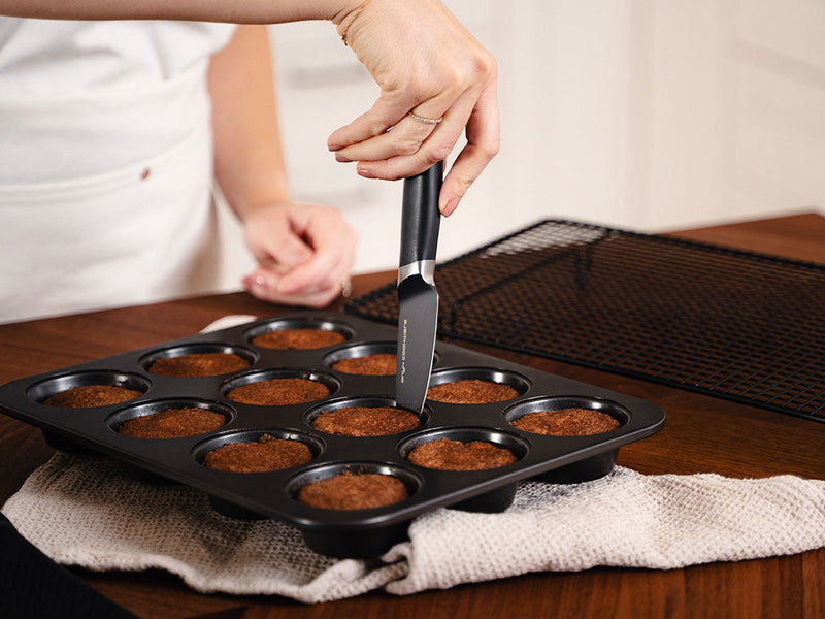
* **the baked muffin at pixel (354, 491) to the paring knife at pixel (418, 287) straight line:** 0.145 metres.
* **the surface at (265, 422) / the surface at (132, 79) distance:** 0.531 metres.
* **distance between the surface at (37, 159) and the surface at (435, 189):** 0.534 metres.
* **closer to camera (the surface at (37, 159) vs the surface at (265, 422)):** The surface at (265, 422).
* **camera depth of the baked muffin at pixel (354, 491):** 0.815 metres.
